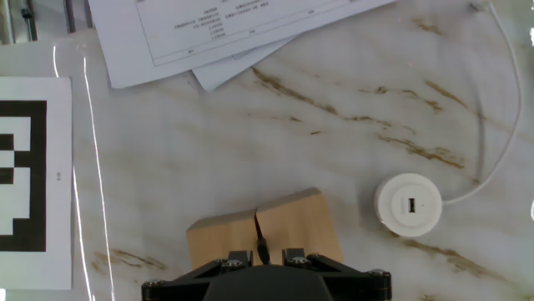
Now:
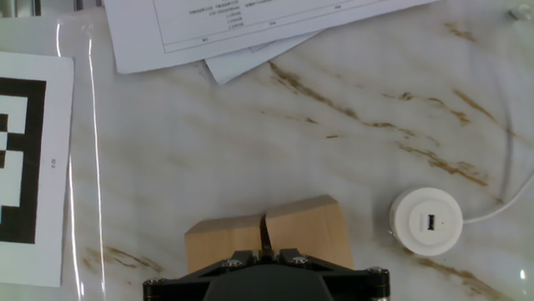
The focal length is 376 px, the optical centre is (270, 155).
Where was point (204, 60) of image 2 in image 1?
[191, 70]
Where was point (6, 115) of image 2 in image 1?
[11, 135]
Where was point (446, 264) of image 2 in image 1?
[431, 244]
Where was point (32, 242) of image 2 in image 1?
[44, 250]
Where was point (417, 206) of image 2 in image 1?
[398, 191]
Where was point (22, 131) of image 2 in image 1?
[27, 149]
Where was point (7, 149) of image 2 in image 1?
[15, 166]
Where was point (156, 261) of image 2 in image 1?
[160, 260]
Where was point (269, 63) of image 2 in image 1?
[252, 68]
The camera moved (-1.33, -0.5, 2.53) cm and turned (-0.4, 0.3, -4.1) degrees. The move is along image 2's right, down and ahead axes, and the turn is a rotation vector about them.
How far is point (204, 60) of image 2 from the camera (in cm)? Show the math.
Same point in image 1: (191, 70)
Lens distortion: small
Corrected for the turn = (191, 70) rotated by (0.4, -0.3, 4.1) degrees = (195, 62)
Disparity in x = 195 - 204 = -9 px, too small to triangulate
Depth by eye ≈ 35.2 cm
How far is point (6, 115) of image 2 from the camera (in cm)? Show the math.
Same point in image 1: (11, 135)
Lens distortion: small
Corrected for the turn = (11, 135) rotated by (0.4, -0.3, 4.1) degrees = (10, 114)
Disparity in x = 10 - 6 = 4 px, too small to triangulate
Depth by eye ≈ 35.1 cm
